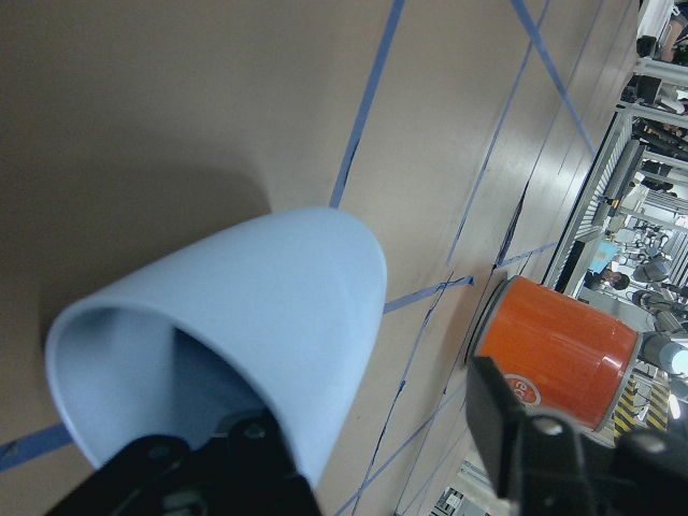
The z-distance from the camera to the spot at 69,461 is 163mm.
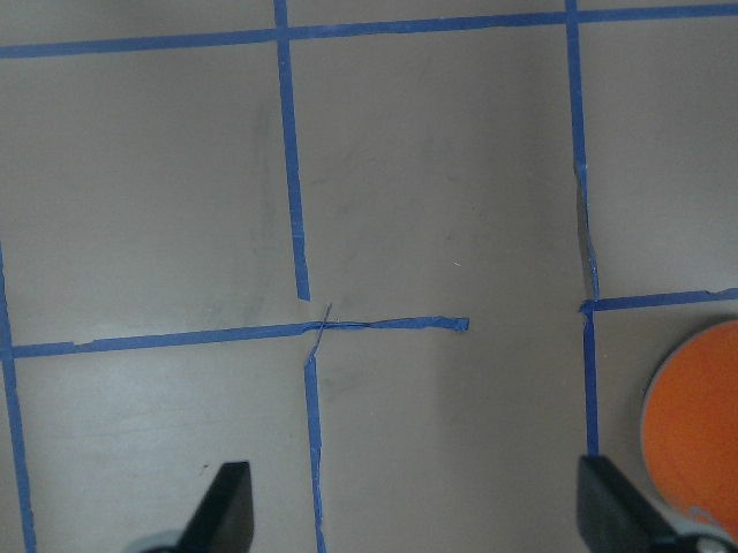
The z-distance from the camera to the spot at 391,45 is 430mm.
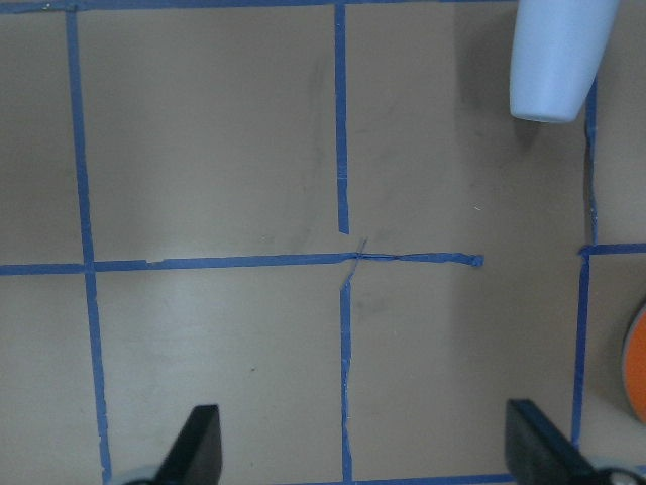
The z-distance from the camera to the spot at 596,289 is 465mm.
